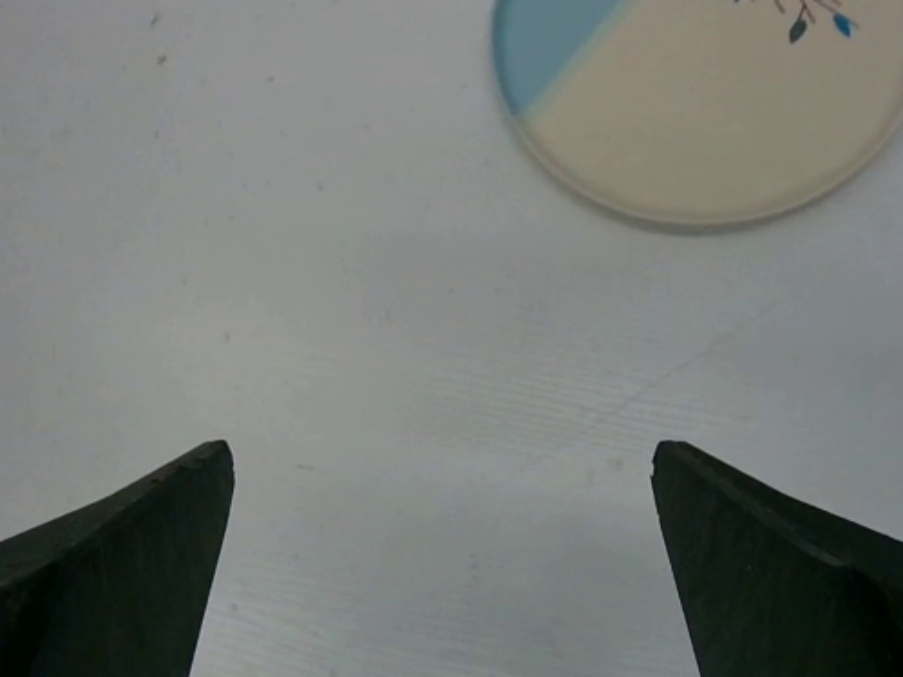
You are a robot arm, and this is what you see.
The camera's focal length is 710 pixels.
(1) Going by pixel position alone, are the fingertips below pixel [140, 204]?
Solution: Yes.
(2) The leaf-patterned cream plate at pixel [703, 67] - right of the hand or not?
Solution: yes
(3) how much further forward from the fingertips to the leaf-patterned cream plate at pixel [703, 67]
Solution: Around 0.253 m forward.
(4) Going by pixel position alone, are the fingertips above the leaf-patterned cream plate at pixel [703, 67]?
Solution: No.
